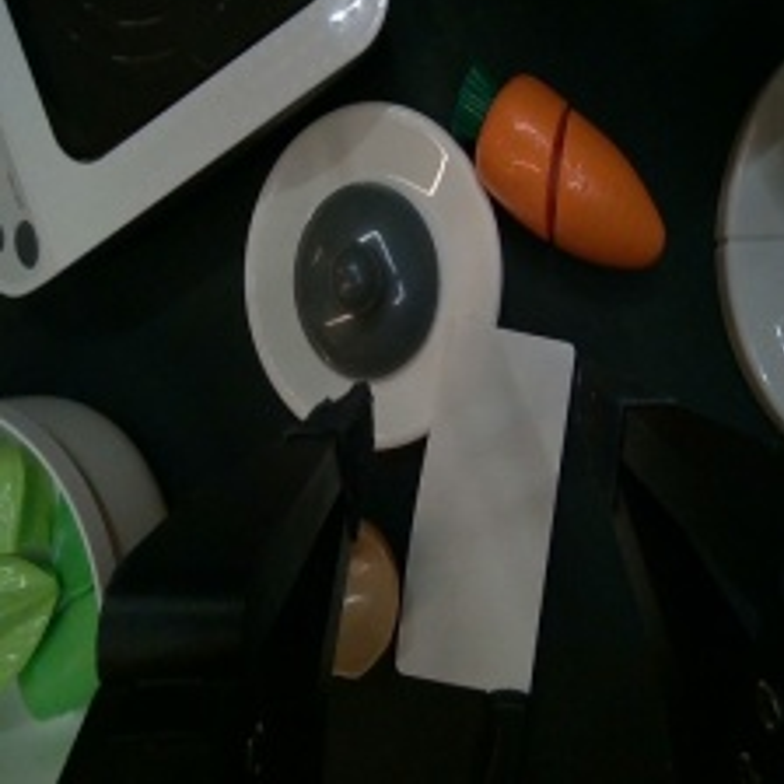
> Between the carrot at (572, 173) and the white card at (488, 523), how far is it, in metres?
Approximately 0.104 metres.
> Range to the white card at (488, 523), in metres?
Approximately 0.214 metres.
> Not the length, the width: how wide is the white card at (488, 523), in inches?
Approximately 2.0 inches.
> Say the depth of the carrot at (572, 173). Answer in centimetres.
Approximately 19.4 centimetres.
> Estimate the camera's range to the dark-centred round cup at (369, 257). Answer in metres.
Approximately 0.206 metres.
